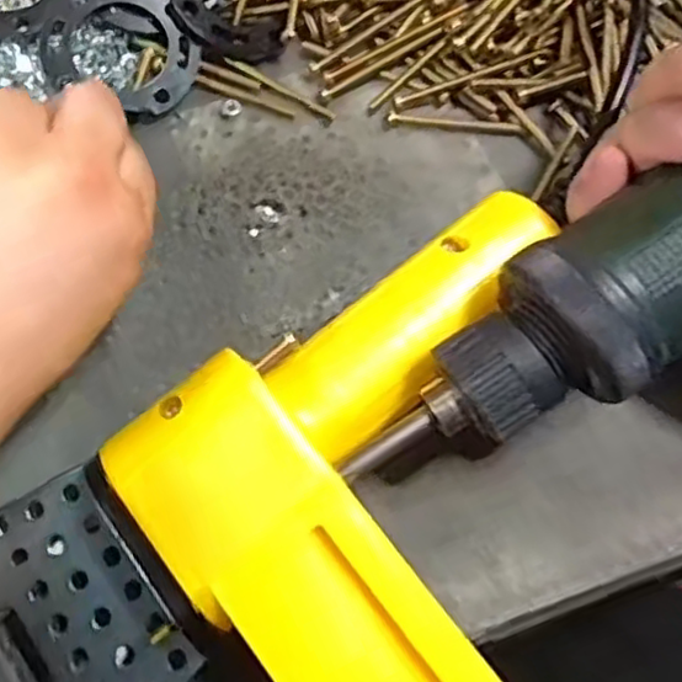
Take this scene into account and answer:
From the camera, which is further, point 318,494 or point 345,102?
point 345,102

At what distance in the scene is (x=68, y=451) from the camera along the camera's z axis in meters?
0.246

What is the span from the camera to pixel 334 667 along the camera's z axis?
0.668 feet

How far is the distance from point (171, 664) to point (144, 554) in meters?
0.035

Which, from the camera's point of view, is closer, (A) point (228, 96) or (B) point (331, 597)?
(B) point (331, 597)

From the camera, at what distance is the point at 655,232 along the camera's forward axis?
203 millimetres

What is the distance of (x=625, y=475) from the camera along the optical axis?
10.98 inches

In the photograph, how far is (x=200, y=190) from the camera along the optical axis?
0.266 meters

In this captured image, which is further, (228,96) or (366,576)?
(228,96)

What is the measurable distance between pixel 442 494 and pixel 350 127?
0.416ft

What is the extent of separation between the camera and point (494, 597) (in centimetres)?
26.3

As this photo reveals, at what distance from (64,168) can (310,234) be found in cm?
10.1

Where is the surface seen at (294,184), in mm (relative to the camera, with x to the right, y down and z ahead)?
(-17, -56, 270)

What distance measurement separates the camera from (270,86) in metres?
0.277

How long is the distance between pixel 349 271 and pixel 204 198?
5.5 centimetres

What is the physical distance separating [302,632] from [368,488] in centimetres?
6.6

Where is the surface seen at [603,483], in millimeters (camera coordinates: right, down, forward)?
(78, 41, 277)

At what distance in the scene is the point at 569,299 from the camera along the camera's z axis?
0.656 ft

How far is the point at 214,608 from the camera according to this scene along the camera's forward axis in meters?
0.202

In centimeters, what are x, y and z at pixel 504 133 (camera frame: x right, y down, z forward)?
(5.8, -7.7, 29.3)

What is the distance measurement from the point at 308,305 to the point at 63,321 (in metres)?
0.093
